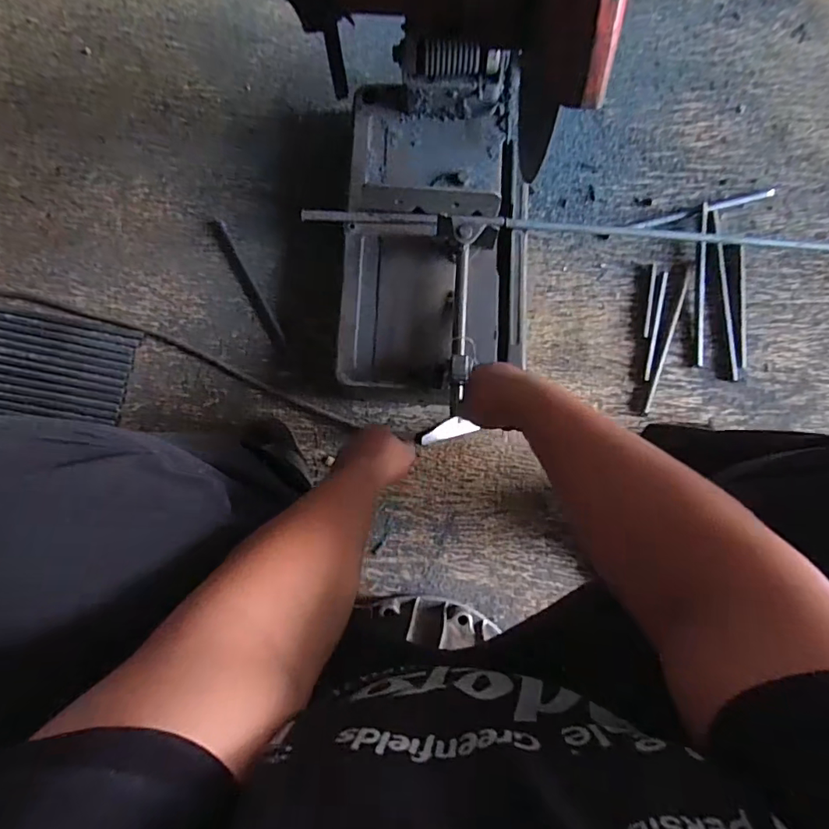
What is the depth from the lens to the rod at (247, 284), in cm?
74.7
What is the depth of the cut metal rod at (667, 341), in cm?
72.8
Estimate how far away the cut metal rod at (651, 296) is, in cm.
73.4
